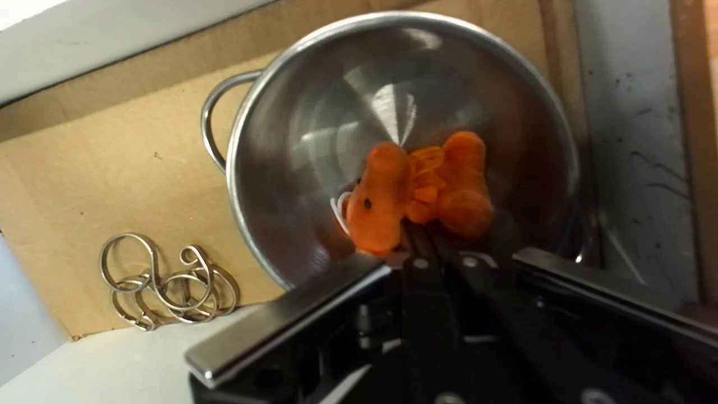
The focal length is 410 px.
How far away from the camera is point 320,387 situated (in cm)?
9.5

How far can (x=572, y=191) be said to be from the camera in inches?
5.85

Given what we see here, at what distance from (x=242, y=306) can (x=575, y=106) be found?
0.671 feet

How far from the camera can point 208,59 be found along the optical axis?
19.7cm

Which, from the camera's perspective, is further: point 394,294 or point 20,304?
point 20,304

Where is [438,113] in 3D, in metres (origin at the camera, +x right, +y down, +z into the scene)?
(0.034, -0.037, 0.171)

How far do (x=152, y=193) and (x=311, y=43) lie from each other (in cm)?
14.2

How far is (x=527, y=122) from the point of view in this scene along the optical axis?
0.155 meters

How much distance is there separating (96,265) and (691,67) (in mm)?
293

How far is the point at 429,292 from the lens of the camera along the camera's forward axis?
0.108 meters

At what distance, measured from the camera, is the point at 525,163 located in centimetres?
16.2

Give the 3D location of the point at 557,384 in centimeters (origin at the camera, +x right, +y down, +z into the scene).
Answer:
(3.8, 3.4, 7.8)

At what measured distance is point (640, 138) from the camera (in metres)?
0.119

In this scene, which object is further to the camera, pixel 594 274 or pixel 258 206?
pixel 258 206

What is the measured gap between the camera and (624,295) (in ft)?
0.348

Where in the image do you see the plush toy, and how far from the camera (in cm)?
(418,194), 15.9 cm

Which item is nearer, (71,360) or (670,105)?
(670,105)

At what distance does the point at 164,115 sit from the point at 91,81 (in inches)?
1.65
